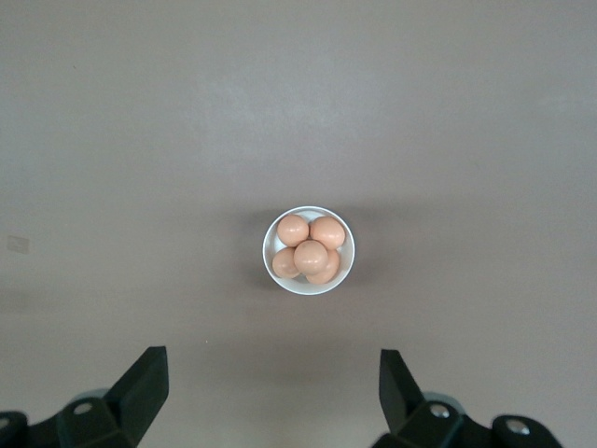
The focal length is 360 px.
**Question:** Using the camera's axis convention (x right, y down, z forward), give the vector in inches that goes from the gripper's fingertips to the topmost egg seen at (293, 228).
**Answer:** (0.1, -2.2, 11.7)

